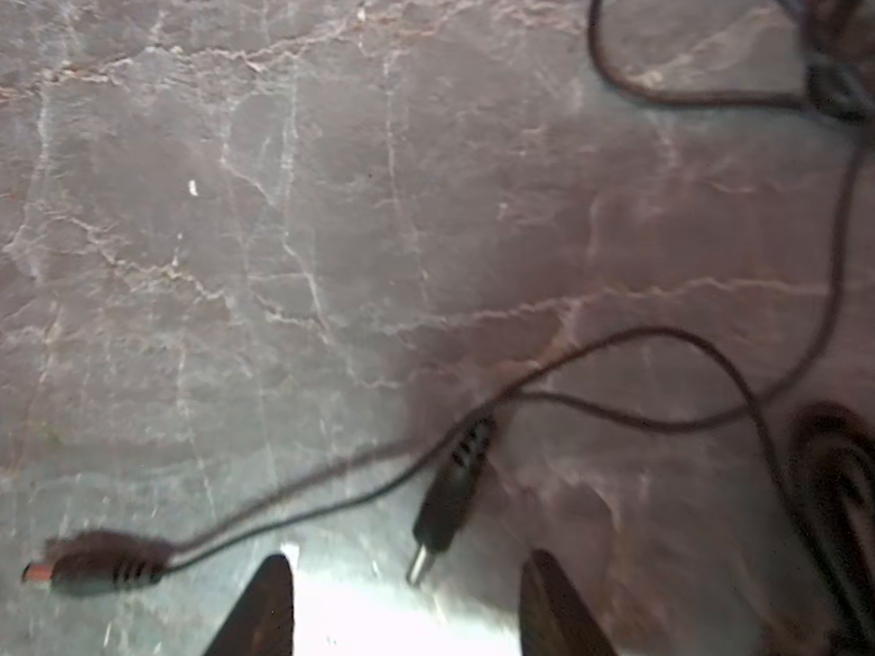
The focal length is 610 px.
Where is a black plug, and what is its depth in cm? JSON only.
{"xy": [448, 499], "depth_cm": 12.0}
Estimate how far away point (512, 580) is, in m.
0.118
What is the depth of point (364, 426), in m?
0.129
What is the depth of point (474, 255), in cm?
12.5
